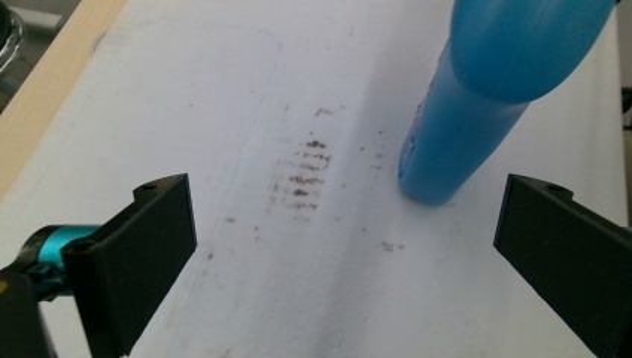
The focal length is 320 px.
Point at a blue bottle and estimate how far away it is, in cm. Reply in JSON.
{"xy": [520, 41], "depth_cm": 10.7}
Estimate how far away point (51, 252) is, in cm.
7.1
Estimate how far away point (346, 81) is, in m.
0.301
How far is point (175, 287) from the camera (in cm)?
24.5
